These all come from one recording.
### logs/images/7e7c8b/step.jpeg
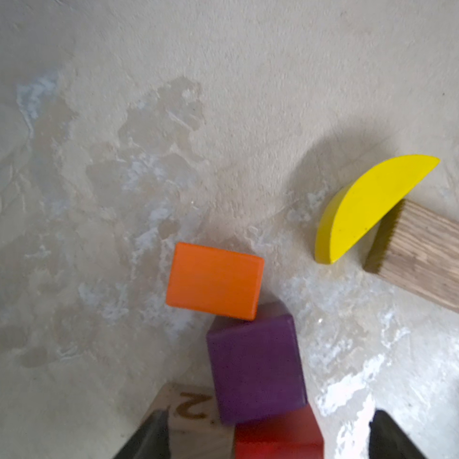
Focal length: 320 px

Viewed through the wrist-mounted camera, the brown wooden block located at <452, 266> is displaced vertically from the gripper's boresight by 1in up.
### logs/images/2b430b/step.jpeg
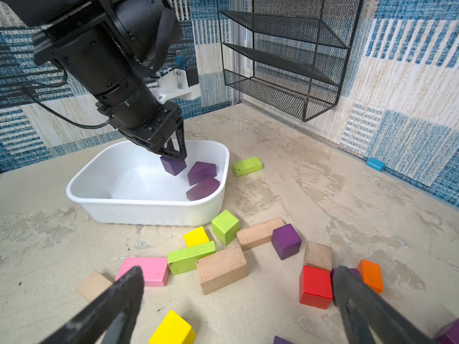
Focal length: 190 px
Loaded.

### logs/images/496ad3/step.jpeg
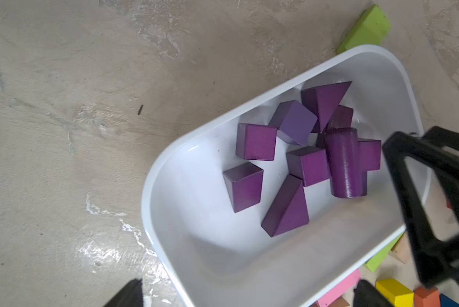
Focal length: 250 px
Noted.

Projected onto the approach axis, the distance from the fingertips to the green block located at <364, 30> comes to 9in.
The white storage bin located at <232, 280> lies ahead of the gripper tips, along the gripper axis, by 4in.
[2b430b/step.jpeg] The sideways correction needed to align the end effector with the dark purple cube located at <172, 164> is 5in to the left.
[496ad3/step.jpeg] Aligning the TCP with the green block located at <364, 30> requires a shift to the right.
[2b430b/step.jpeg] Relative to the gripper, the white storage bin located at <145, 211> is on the left.
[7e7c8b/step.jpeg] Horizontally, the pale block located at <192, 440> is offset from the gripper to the left.
